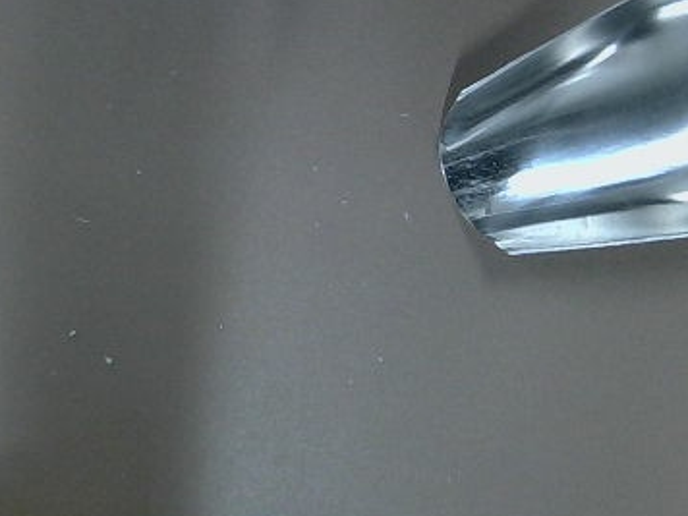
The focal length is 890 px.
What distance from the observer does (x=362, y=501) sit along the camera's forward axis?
40.2cm

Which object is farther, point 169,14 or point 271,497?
point 271,497

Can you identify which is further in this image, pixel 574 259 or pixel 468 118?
pixel 574 259

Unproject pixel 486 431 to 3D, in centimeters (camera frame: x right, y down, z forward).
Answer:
(6.1, 7.5, 39.8)

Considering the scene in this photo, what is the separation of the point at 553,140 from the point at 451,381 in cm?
11.3

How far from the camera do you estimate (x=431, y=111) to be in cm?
37.5

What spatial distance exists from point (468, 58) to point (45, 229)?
194 mm

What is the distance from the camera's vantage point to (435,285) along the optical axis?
0.387 m

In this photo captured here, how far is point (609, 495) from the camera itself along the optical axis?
40.5cm

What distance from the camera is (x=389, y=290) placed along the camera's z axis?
38.7 centimetres

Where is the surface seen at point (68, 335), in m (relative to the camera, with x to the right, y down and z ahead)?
(-0.120, 0.034, 0.386)

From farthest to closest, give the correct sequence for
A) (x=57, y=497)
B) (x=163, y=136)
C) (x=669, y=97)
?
(x=57, y=497)
(x=163, y=136)
(x=669, y=97)

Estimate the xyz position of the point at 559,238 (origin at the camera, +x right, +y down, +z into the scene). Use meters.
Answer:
(0.088, -0.008, 0.370)

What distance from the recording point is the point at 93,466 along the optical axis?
0.396 m

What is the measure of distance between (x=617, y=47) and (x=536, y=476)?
0.186 meters

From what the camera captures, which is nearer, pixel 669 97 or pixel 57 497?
pixel 669 97

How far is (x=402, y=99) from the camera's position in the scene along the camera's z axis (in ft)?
1.225

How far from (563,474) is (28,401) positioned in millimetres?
236

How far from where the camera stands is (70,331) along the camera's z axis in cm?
38.6

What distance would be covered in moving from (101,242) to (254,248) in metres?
0.066

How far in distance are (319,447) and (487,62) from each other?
181 millimetres

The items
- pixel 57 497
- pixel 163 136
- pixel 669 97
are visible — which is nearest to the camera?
pixel 669 97

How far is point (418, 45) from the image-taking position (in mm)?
370
